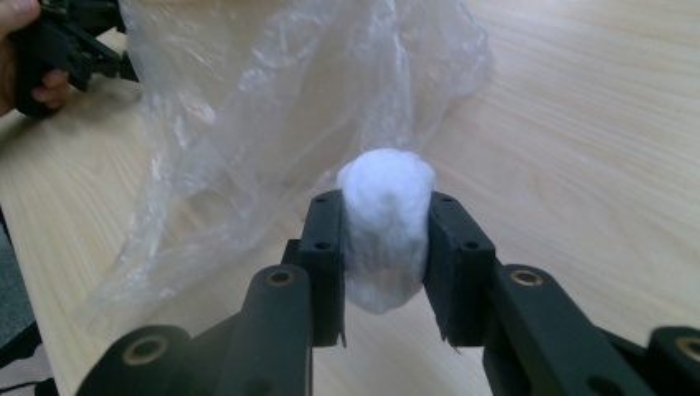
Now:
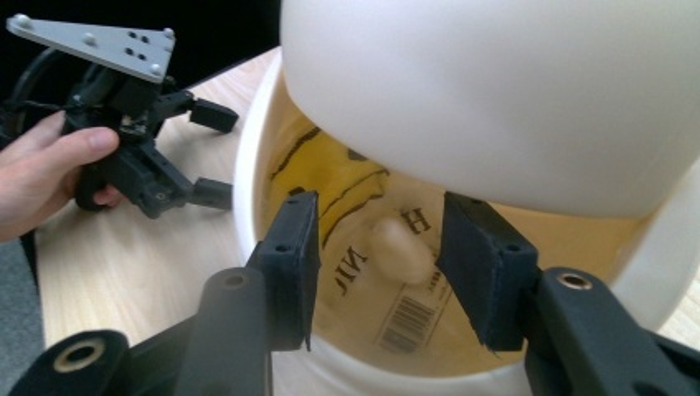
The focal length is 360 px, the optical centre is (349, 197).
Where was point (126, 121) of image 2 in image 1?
[46, 1]
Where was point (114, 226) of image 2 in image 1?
[58, 124]
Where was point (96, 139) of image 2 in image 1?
[18, 4]
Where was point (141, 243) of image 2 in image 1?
[83, 128]
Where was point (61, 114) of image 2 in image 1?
out of view
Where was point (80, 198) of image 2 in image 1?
[20, 101]
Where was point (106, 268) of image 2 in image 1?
[53, 151]
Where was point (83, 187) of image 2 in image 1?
[20, 83]
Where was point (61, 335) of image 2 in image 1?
[17, 202]
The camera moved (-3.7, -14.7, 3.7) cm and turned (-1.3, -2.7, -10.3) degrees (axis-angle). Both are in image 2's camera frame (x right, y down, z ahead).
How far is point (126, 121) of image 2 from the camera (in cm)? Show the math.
Same point in image 1: (46, 1)
Lens distortion: small
With the camera's turn undone = (46, 1) rotated by (1.3, 2.7, 10.3) degrees = (109, -51)
Disparity in y = -51 - 121 = -172 px
Pixels from centre = -51 - 197 = -248 px
Depth = (focal length * move down - pixels from centre * move ahead) / disparity = (360 * (-14.7) - (-248) * 3.7) / (-172) = (-5292 - (-917.6)) / (-172) = -4374.4 / (-172) = 25.4 cm
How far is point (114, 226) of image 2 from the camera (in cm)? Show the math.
Same point in image 1: (58, 124)
Lens distortion: small
With the camera's turn undone = (58, 124) rotated by (1.3, 2.7, 10.3) degrees = (101, 70)
Disparity in y = 70 - 226 = -156 px
Pixels from centre = 70 - 197 = -127 px
Depth = (focal length * move down - pixels from centre * move ahead) / disparity = (360 * (-14.7) - (-127) * 3.7) / (-156) = (-5292 - (-469.9)) / (-156) = -4822.1 / (-156) = 30.9 cm
